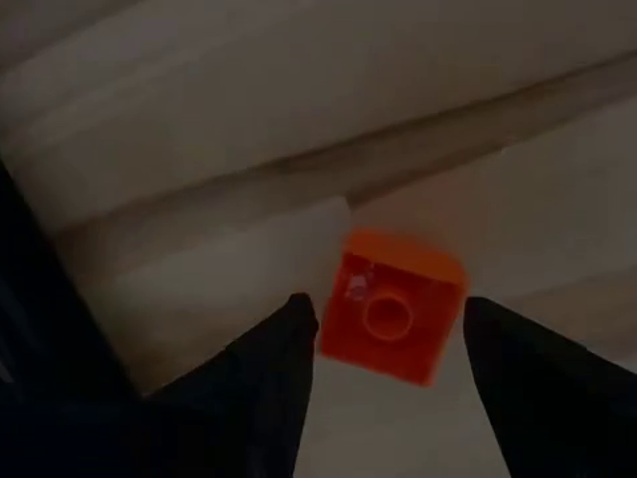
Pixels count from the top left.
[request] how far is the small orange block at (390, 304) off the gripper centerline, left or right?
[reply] left: 0.2 centimetres
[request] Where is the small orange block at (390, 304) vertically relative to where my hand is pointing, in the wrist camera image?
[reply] up: 0.7 centimetres
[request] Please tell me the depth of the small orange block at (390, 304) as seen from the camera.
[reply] ~10.2 centimetres
